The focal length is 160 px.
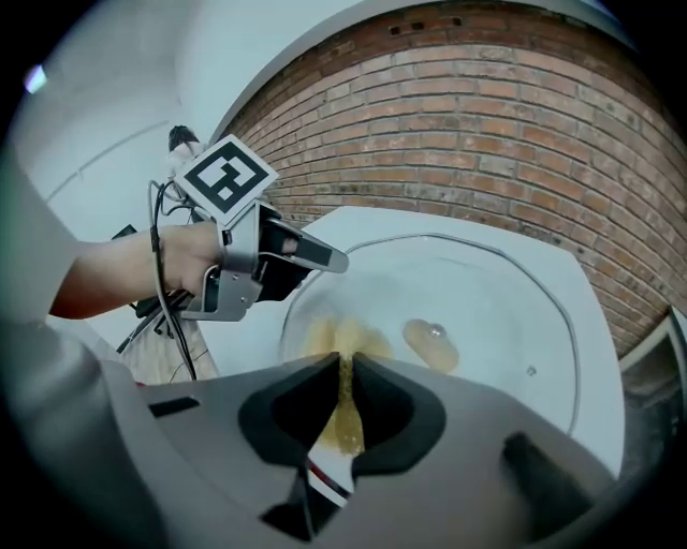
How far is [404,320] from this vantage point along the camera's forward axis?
223mm

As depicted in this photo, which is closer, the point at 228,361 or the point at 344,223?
the point at 228,361

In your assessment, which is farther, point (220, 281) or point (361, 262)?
point (361, 262)

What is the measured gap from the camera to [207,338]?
247mm

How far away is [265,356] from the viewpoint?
21.2cm

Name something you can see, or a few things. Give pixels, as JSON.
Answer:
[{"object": "knob", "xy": [432, 344]}]

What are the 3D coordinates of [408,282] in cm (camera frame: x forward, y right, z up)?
(27.5, 11.2, -1.4)

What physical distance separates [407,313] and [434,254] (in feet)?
0.542

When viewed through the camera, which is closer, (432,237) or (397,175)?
(432,237)

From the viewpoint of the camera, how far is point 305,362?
0.299 ft

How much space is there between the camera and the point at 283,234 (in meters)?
0.149

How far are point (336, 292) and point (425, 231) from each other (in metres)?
0.295

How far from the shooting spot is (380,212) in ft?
1.730

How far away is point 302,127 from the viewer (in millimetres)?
627

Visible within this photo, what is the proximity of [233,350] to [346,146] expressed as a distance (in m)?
0.781

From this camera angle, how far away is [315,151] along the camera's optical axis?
0.683 meters

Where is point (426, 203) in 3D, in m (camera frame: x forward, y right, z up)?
(0.540, 0.304, 0.266)

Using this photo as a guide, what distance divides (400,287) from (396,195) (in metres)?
0.483
